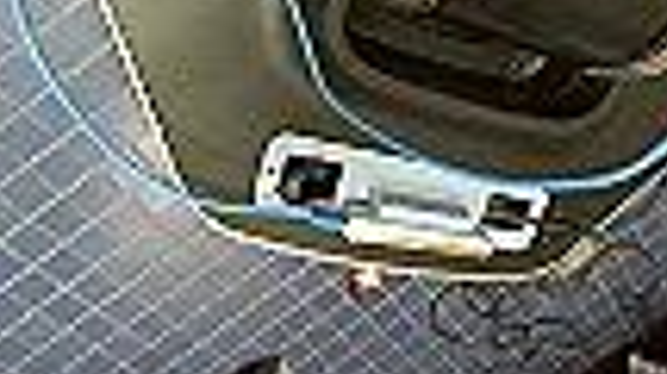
### Tell me the distance between the camera and the spot at [90, 152].
Along the camera's viewing axis, the spot at [90, 152] is 27.0 inches out.

### Of the two, the spot at [258, 15] and the spot at [539, 165], which is closest to the camera?
Of the spot at [258, 15] and the spot at [539, 165], the camera is closer to the spot at [258, 15].

### Work out how far the spot at [314, 233] is from the camera's viewpoint.
The spot at [314, 233] sits 14.5 inches from the camera.

### How far away does the spot at [221, 252] sit from the point where this was shot?
The depth of the spot at [221, 252] is 31.3 inches.

### how far the spot at [90, 152] from the spot at [221, 252]
The vector from the spot at [90, 152] to the spot at [221, 252] has a length of 8.7 inches.

